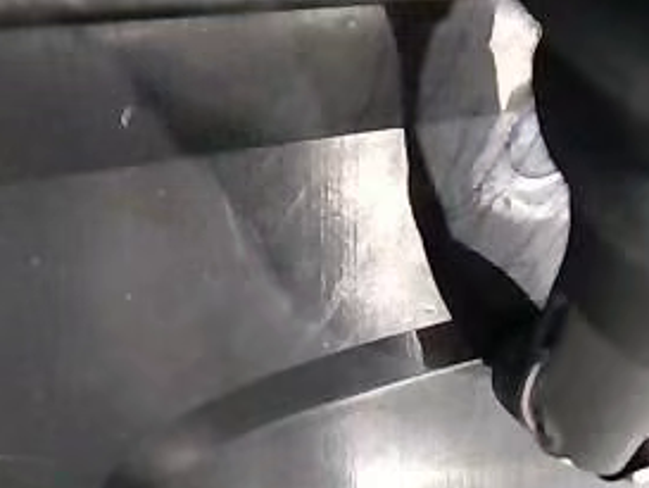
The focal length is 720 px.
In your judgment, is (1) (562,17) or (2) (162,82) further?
(2) (162,82)

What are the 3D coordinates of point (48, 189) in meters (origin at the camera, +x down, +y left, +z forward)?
(-0.007, 0.037, 0.104)

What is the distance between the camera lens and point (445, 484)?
12.0 cm

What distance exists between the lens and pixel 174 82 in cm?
9.8

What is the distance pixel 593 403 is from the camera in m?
0.081

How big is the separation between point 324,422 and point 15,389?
4.5cm

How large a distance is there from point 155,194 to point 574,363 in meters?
0.061

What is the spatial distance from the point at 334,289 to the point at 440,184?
0.023m

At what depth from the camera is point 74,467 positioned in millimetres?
112

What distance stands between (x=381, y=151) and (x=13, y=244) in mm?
52

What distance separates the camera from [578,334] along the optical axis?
7.6 cm

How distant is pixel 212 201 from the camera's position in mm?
105

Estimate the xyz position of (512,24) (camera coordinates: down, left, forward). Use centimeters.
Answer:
(-3.1, -2.7, 10.0)

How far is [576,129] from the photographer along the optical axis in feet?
0.192

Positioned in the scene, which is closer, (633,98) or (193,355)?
(633,98)

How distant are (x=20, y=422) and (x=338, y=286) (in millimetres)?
49

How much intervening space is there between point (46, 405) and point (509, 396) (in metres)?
0.067

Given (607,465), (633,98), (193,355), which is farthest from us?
(193,355)

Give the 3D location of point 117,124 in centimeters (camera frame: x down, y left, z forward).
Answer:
(-1.5, 2.6, 9.9)

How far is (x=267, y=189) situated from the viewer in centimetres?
10.5

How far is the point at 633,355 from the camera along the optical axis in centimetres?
7.1

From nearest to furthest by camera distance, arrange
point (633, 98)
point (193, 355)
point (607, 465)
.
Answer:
point (633, 98) → point (607, 465) → point (193, 355)
